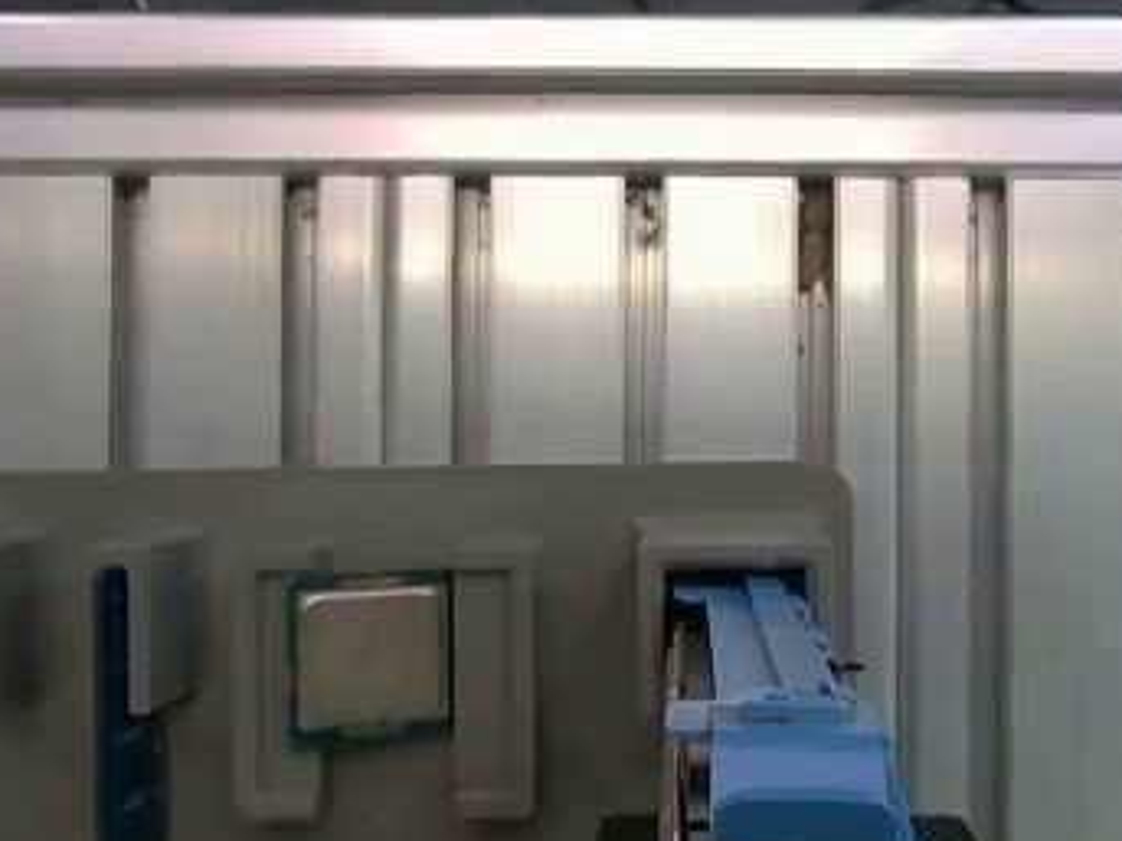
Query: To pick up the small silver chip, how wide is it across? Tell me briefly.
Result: Close to 33 millimetres.
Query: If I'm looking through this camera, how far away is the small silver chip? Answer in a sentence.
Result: The camera is 281 millimetres from the small silver chip.
